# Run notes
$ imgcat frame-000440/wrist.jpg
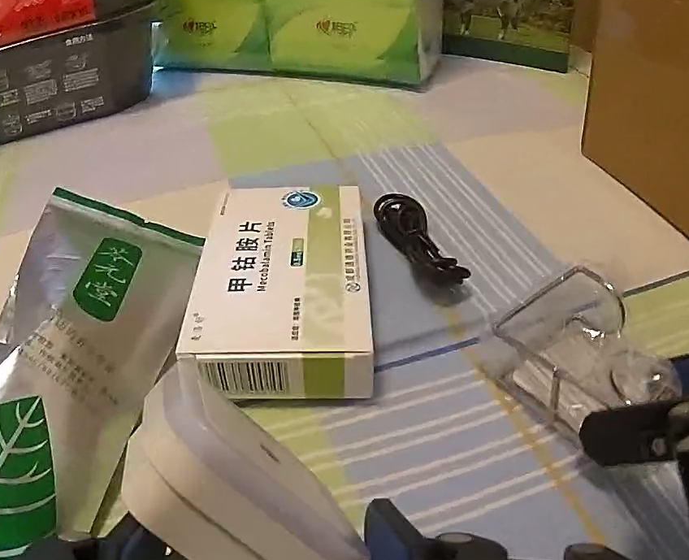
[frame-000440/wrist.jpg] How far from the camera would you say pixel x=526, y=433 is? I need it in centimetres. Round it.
22
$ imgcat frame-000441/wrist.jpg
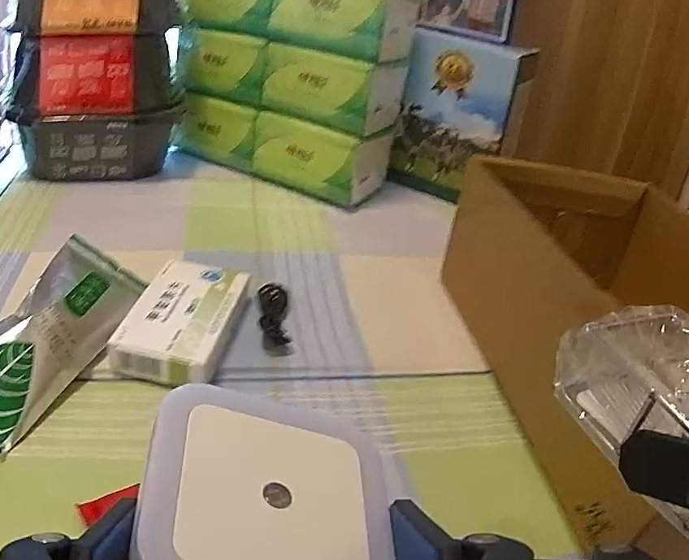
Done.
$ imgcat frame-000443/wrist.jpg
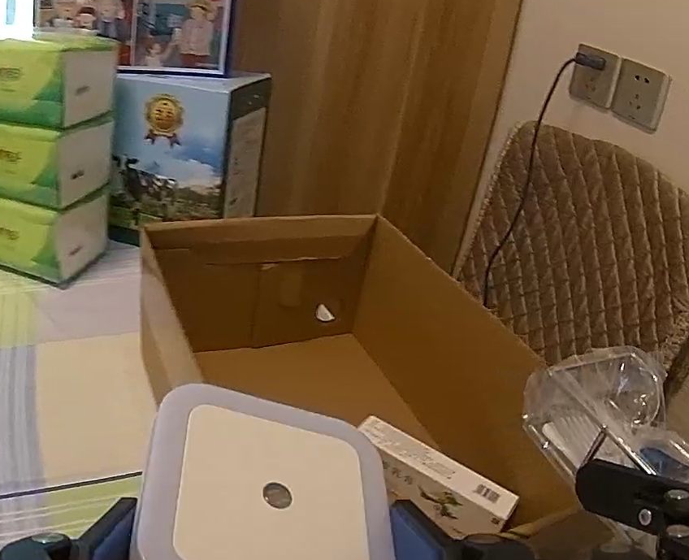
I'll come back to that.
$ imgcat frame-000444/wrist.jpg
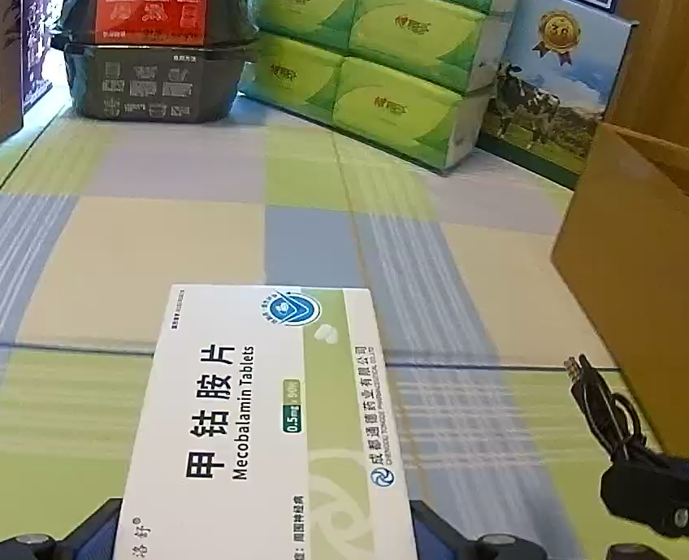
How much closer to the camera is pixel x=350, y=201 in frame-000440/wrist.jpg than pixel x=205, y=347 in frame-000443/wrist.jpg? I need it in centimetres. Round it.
24
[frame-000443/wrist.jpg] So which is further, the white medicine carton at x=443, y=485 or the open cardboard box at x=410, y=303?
open cardboard box
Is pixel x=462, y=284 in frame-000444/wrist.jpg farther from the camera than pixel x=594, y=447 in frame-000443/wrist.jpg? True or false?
true
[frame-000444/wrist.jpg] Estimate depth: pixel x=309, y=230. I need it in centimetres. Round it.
46
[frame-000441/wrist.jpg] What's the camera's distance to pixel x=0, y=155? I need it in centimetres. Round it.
66
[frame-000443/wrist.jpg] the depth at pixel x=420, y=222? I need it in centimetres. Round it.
107
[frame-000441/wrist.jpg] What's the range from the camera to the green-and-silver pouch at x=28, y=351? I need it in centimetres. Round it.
35
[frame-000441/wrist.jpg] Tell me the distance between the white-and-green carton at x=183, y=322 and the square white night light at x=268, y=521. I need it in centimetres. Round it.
31
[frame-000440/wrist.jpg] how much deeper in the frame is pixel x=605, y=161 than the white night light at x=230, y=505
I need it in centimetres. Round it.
26
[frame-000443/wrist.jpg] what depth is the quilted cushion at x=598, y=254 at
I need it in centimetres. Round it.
81
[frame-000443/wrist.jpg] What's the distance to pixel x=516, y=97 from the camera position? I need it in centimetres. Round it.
99
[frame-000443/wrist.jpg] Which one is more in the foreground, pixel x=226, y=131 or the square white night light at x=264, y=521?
square white night light at x=264, y=521
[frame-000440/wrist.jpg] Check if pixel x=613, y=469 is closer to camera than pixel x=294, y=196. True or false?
true
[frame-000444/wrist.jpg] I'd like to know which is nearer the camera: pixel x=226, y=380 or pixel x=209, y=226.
pixel x=226, y=380
